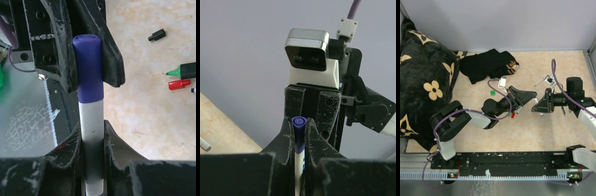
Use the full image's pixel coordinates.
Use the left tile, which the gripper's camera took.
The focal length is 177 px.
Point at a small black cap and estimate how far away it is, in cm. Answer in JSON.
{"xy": [157, 35], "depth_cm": 35.1}
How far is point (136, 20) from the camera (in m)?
0.412
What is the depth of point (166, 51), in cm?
34.1
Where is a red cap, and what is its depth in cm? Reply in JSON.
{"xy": [178, 84], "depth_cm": 29.9}
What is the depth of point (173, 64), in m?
0.325
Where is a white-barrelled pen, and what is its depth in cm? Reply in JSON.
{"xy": [92, 134], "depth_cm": 9.9}
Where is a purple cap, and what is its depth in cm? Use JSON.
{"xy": [89, 65], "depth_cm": 7.5}
